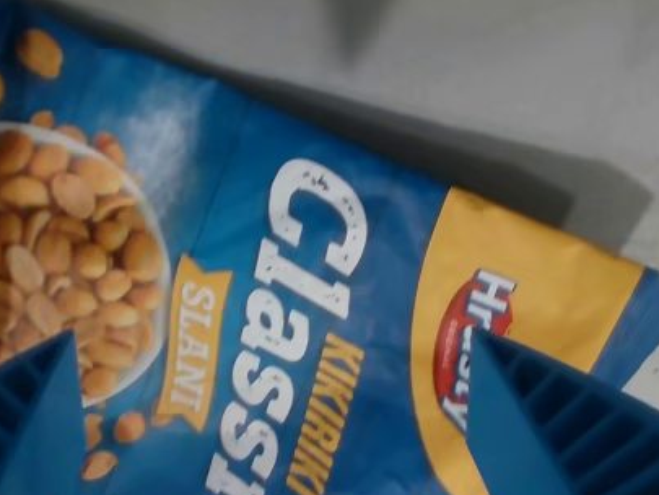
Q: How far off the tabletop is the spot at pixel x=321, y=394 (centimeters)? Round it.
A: It's 2cm up.
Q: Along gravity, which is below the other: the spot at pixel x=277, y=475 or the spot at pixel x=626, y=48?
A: The spot at pixel x=626, y=48 is lower.
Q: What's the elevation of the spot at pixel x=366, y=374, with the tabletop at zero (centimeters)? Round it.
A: Its height is 2cm.
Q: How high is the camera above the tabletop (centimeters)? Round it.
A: It's 28cm up.
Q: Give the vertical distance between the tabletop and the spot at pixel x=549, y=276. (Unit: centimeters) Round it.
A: It's 3cm up.
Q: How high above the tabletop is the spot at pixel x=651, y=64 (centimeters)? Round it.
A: Its height is 0cm.
